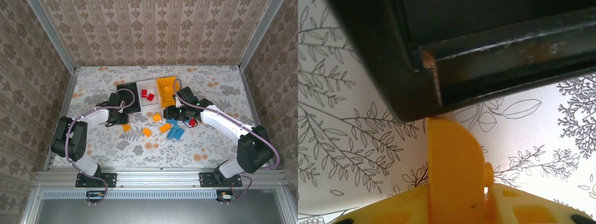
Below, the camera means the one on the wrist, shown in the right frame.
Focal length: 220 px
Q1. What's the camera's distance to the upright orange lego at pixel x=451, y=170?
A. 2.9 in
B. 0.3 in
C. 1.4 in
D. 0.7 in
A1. A

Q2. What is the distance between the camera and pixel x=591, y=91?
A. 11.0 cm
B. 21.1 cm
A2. A

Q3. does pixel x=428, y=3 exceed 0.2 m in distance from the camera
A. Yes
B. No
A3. B

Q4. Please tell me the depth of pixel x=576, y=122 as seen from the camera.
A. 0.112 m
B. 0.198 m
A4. A

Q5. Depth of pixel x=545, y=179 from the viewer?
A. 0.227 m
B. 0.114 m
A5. B

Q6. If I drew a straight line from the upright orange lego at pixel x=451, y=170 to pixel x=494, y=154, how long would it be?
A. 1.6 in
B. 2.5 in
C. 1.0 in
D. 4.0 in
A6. A

